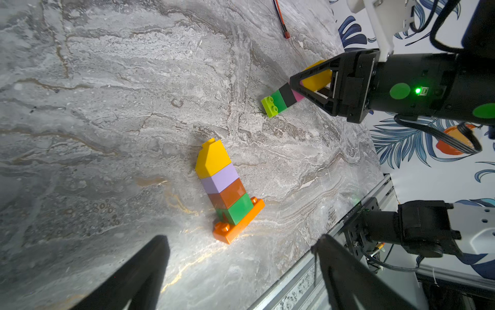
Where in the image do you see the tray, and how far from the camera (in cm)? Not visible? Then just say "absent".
absent
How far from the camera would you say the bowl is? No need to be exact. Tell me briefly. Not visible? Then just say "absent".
absent
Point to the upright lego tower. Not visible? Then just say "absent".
<221, 187>
